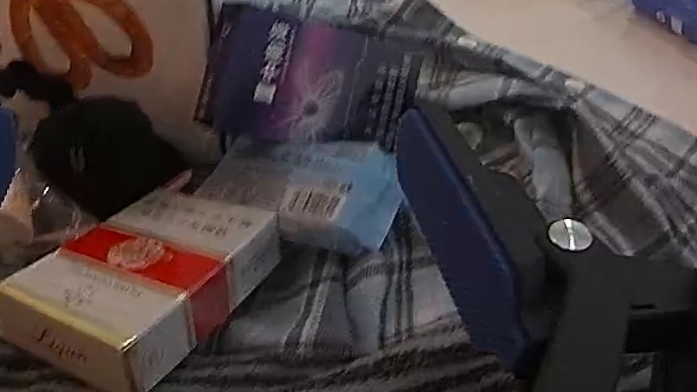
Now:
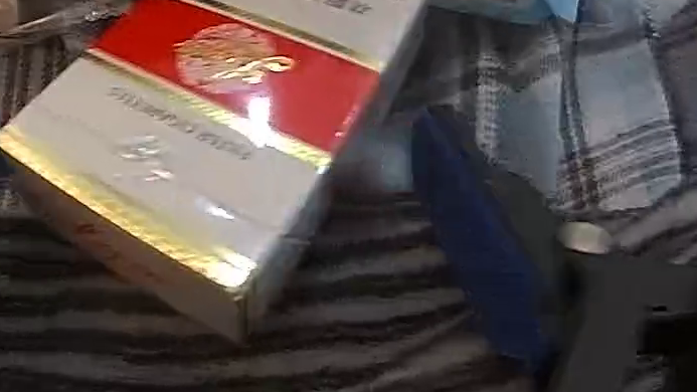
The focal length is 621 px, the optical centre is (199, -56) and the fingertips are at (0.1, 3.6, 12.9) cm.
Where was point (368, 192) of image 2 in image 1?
[236, 343]
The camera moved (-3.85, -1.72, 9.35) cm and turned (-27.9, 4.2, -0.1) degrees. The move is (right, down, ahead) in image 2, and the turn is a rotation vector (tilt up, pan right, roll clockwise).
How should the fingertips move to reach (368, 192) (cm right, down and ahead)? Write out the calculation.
In image 1: (236, 343)
Lens distortion: too large to triangulate
Estimated depth ~ 12.1 cm
Right of the camera ~ 3.6 cm
Down from the camera ~ 5.3 cm
Offset = (right, down, depth) - fingertips = (3.6, 5.3, 12.1) - (0.1, 3.6, 12.9) = (3.5, 1.7, -0.8) cm
Between the fingers? maybe
